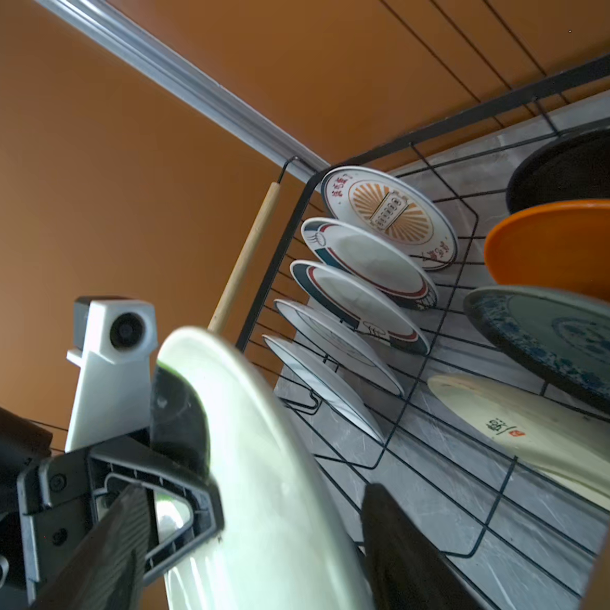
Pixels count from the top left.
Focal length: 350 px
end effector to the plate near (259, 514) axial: 0.012 m
